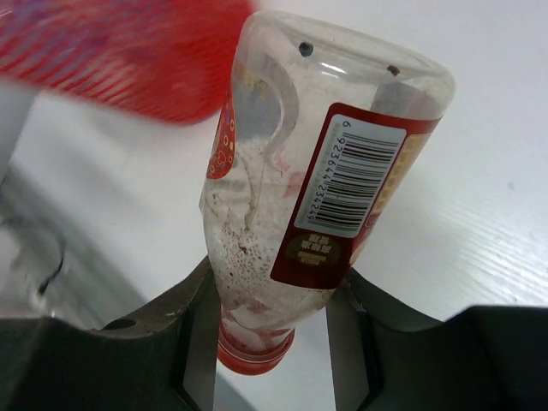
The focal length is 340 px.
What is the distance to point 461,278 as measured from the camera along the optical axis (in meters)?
0.242

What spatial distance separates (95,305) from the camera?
1.360 ft

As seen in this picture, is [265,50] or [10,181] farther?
[10,181]

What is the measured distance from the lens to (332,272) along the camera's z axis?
10.8 cm

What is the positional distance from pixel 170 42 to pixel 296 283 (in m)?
0.237

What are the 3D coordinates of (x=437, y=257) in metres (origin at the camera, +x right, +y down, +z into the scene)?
(0.119, 0.037, 0.251)

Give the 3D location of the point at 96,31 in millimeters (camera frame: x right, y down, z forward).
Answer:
(-121, -117, 221)

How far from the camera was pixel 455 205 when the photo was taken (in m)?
0.250

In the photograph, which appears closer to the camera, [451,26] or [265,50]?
[265,50]

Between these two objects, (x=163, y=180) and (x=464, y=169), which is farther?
(x=163, y=180)

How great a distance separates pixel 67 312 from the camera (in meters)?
0.436

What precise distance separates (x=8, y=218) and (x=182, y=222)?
36.3 centimetres

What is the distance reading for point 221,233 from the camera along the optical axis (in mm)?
111

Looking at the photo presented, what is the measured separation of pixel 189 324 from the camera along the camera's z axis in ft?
0.282

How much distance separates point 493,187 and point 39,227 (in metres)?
0.566

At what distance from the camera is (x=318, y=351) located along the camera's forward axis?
28.2 centimetres

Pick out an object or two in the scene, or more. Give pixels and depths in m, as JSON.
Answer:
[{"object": "red cap", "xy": [253, 351], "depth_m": 0.154}, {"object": "bottle", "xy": [317, 188], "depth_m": 0.092}]

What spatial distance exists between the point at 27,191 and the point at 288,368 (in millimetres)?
486
